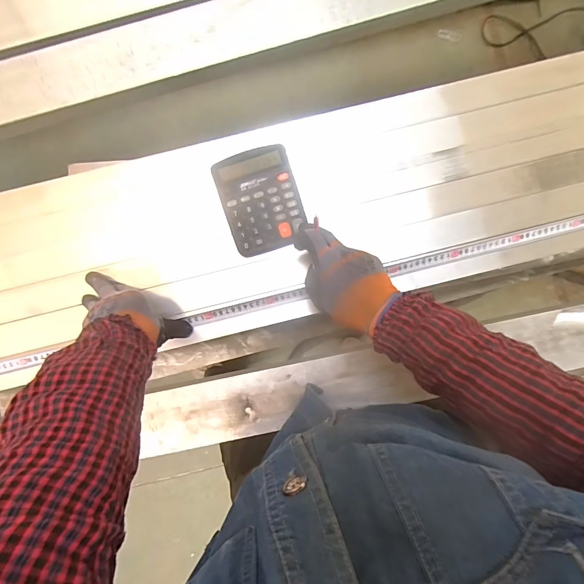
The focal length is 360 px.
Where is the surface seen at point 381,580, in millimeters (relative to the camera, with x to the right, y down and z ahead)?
(47, 151, 191)

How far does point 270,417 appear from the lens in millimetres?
583

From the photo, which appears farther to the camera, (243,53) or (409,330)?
(243,53)

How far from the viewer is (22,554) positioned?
22.0 cm

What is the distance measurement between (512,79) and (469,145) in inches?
4.60

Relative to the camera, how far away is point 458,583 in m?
0.18

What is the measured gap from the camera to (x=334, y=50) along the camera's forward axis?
134.2 centimetres

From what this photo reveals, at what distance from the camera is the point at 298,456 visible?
26.3 centimetres

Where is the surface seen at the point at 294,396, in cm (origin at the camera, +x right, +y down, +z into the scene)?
(0.3, 16.9, 58.8)

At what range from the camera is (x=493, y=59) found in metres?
1.35

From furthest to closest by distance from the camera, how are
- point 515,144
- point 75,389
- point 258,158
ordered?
point 515,144 → point 258,158 → point 75,389

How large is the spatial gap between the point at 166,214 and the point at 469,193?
22.98 inches

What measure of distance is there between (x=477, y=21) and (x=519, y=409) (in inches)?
59.59

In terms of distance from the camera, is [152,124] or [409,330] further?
[152,124]

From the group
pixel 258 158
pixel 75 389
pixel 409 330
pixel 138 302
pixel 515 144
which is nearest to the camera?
pixel 75 389

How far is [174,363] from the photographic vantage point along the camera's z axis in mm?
854

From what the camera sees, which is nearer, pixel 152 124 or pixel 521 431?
pixel 521 431

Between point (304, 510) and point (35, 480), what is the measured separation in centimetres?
19.2

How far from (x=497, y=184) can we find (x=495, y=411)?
383mm

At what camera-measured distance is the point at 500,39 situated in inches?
52.00

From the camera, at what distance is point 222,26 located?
0.57m

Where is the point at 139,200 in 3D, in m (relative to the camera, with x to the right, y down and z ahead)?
(-0.307, -0.185, 0.732)

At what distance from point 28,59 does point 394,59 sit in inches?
49.70
